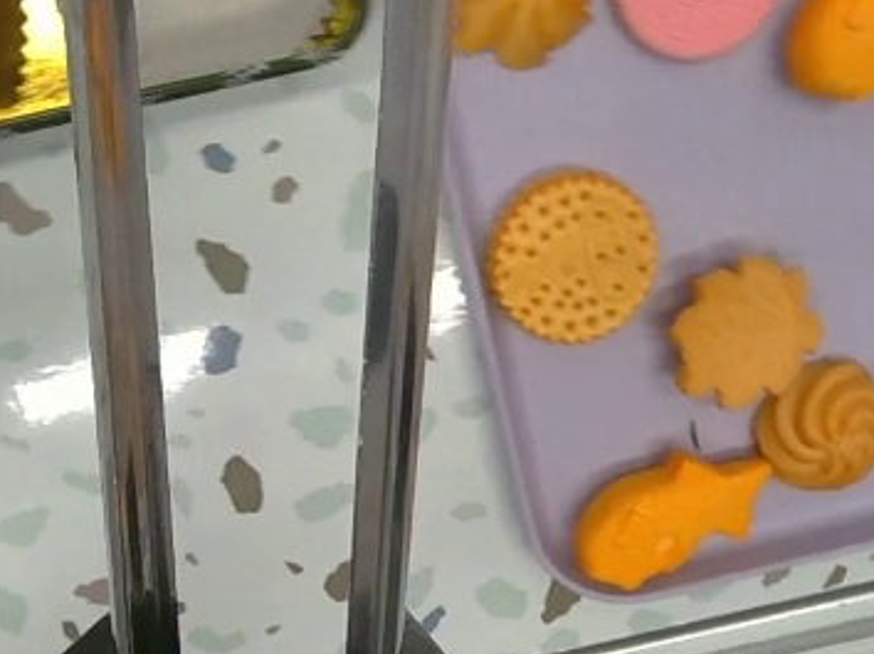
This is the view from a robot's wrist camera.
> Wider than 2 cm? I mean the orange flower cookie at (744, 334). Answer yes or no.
yes
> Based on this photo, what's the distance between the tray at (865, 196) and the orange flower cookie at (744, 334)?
5.2 cm
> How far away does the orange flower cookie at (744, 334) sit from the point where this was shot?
27.4 cm
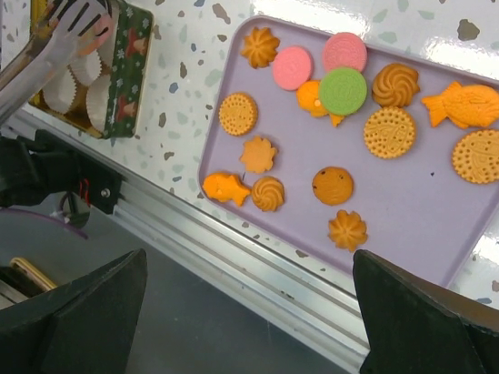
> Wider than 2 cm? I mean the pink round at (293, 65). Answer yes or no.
yes
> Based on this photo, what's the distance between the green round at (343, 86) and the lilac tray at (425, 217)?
14.8 cm
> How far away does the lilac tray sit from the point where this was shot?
34.5 cm
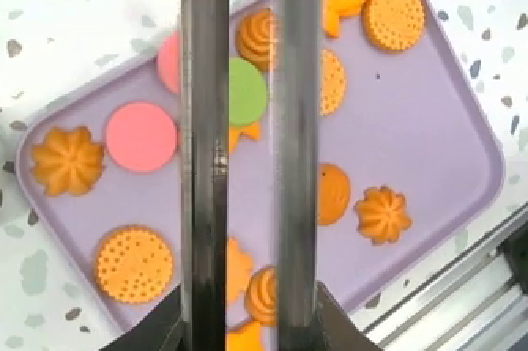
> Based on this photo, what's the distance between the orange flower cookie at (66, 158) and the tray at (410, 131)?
24.2 cm
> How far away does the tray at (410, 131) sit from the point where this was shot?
45.7 cm
